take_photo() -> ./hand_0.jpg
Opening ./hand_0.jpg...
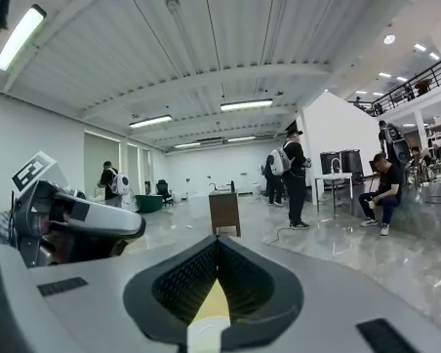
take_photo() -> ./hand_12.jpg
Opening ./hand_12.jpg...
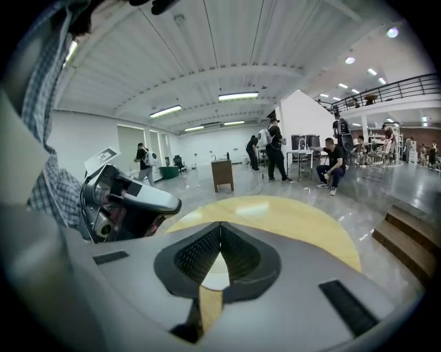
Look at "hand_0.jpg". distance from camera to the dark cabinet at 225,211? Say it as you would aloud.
Two hundred thirty-three centimetres.
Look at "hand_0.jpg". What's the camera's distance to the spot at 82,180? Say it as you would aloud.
Two hundred seventy-six centimetres.
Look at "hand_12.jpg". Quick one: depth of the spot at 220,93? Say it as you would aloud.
Two hundred eighty-nine centimetres.
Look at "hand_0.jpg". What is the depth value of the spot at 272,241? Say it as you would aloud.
Two hundred centimetres.
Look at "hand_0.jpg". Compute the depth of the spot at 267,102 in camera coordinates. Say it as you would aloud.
Two hundred eighty-eight centimetres.
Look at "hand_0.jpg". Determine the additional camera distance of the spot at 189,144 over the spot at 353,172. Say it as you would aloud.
One hundred fifty-nine centimetres.
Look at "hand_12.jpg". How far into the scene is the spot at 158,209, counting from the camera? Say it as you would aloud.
Twelve centimetres.
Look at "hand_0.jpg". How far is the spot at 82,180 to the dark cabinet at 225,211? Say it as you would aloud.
Three hundred forty-one centimetres.
